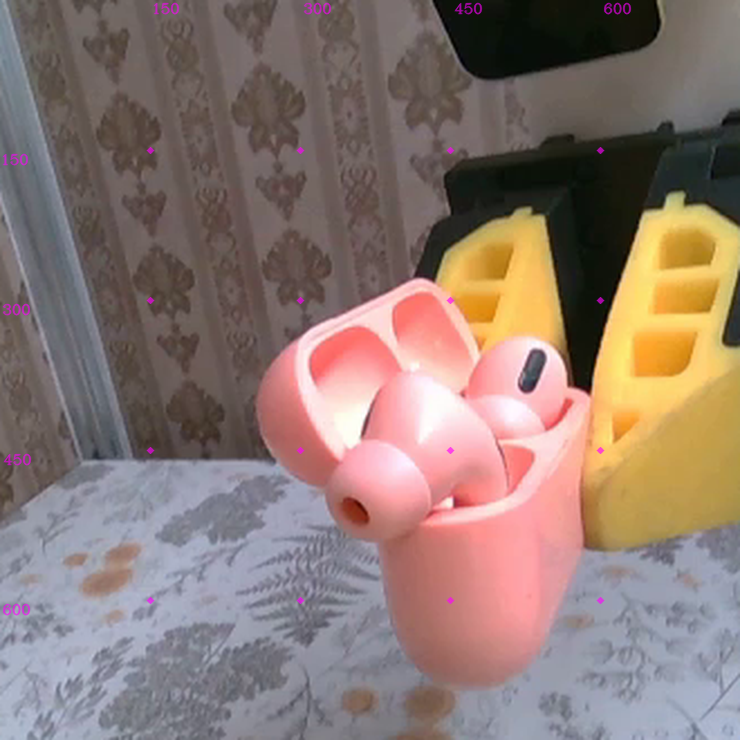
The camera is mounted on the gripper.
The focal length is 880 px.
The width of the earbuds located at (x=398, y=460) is 2 centimetres.
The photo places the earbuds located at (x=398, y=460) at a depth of 10 centimetres.
